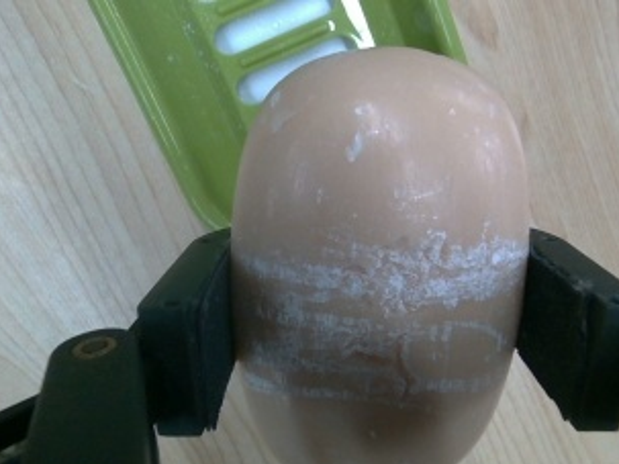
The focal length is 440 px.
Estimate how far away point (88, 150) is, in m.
0.157
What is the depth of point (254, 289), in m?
0.073
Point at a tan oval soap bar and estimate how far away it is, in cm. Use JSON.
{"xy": [381, 221], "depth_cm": 6.2}
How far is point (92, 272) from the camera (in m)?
0.164
